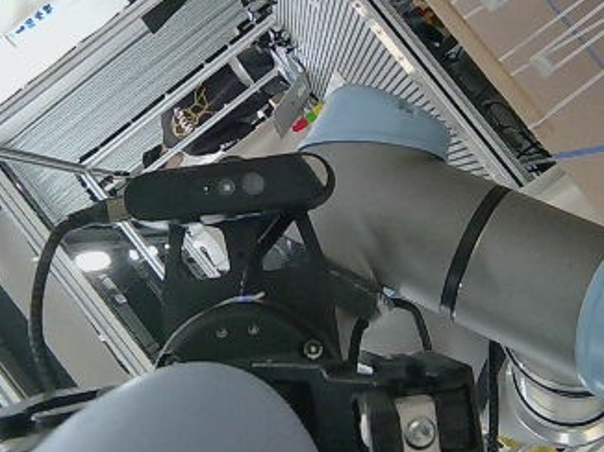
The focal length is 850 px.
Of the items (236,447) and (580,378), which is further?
(580,378)

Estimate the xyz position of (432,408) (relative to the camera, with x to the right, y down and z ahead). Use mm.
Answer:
(38, 52, 253)

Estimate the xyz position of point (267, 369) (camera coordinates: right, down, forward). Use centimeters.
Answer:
(-1.2, 4.8, 28.9)

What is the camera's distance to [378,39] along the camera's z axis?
2.035m

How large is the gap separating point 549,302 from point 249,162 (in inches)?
6.41

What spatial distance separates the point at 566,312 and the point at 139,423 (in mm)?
298

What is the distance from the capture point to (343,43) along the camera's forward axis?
8.057ft

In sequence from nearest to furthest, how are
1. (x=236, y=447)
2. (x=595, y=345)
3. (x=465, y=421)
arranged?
(x=236, y=447), (x=465, y=421), (x=595, y=345)

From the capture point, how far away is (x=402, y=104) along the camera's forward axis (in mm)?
471

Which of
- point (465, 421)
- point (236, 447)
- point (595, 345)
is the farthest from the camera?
point (595, 345)

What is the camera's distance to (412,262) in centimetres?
44.3

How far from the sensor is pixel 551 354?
0.424m

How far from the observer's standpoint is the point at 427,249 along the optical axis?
0.437 metres

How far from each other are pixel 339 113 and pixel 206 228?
0.127m

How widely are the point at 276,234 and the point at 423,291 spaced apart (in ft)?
0.358

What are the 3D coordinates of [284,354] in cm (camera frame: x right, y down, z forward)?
(-0.7, 4.8, 32.7)

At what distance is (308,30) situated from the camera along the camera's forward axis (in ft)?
9.091

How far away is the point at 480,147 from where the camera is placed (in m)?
1.997

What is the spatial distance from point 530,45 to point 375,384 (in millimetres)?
933

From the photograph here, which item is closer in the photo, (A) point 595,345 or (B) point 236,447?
(B) point 236,447

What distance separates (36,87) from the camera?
211.0cm

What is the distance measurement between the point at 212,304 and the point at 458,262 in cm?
13.3
